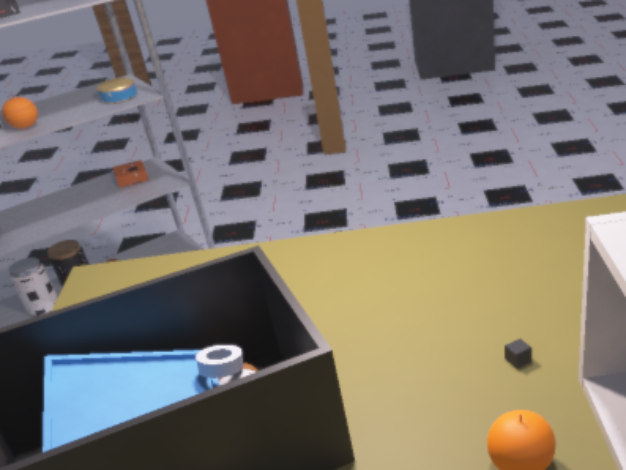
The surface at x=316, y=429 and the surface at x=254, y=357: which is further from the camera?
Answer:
the surface at x=254, y=357
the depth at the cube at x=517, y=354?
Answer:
roughly 37.0in
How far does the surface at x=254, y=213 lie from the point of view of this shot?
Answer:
roughly 111.0in
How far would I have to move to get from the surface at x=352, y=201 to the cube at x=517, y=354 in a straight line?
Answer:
roughly 73.5in
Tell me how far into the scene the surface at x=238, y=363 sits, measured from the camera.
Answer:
roughly 36.6in
